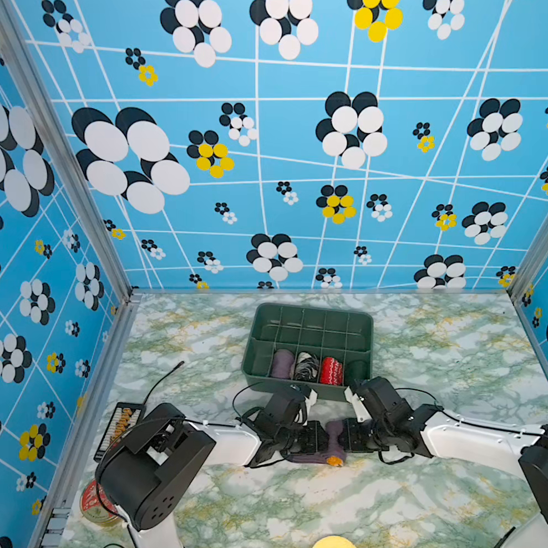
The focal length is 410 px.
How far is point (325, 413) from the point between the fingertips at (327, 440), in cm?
7.5
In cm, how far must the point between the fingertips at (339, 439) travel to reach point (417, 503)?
20.3
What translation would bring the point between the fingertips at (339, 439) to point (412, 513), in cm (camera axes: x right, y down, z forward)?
14.3, 13.1, -6.9
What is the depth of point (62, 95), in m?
0.840
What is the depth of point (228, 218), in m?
1.083
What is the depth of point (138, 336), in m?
1.126
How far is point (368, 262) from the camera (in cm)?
119.4
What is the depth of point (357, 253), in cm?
117.6
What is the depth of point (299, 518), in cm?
83.0
